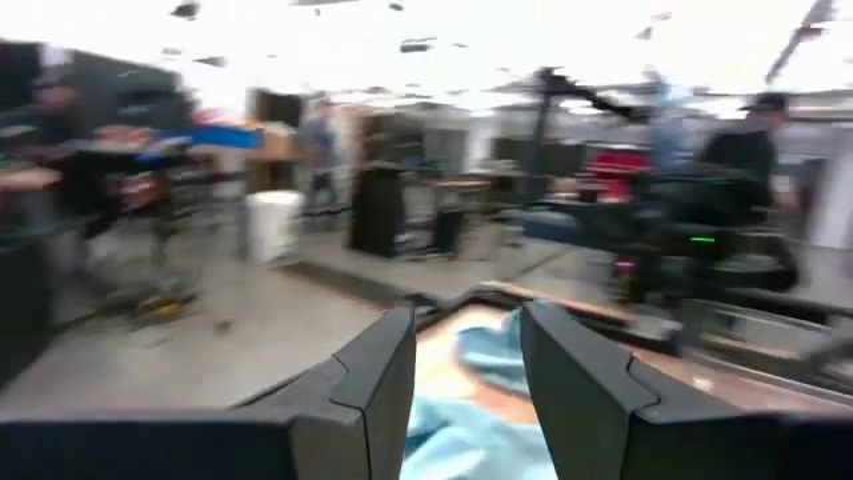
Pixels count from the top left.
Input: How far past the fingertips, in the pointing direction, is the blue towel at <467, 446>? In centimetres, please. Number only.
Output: 18.4
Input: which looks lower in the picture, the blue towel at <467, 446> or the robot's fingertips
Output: the blue towel at <467, 446>
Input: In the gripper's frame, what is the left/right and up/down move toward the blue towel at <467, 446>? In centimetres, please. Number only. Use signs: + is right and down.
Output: [2.0, 22.6]
